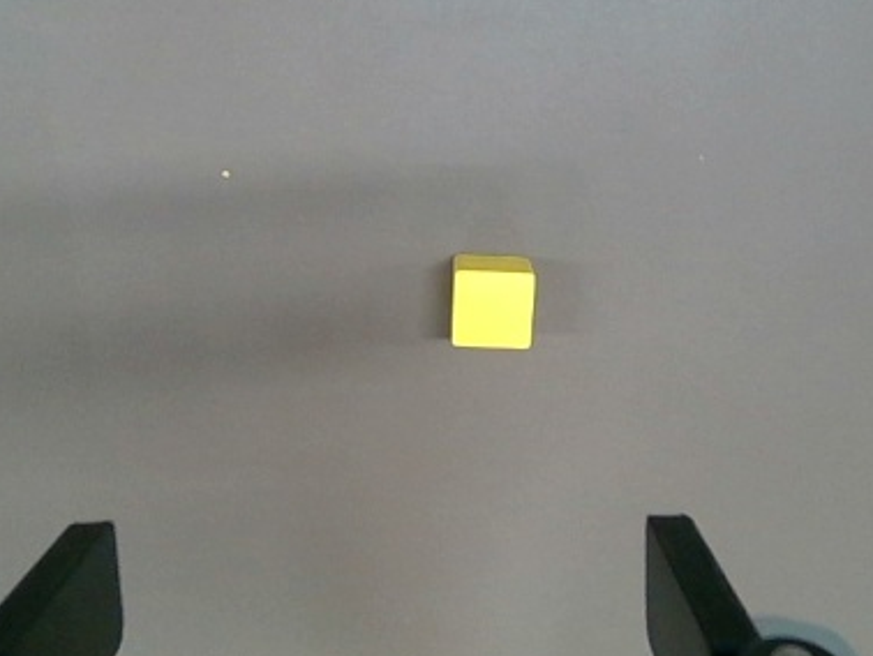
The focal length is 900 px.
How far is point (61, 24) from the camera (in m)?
0.566
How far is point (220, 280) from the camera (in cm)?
59.6
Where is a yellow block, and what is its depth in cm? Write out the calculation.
Position in the image: (490, 285)
Opposite edges: (494, 257), (494, 347)
Apparent size = 347 - 257 = 90 px
Actual size ~ 5.6 cm
Distance from the camera = focal length * actual size / apparent size = 900 * 5.6 / 90 = 56.0 cm
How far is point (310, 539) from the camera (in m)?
0.630
